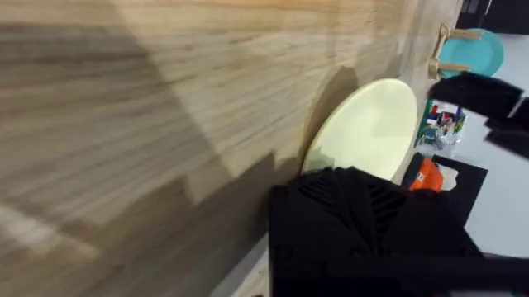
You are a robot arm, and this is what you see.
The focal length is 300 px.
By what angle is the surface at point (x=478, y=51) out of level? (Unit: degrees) 78
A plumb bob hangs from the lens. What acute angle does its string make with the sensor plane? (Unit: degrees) 29
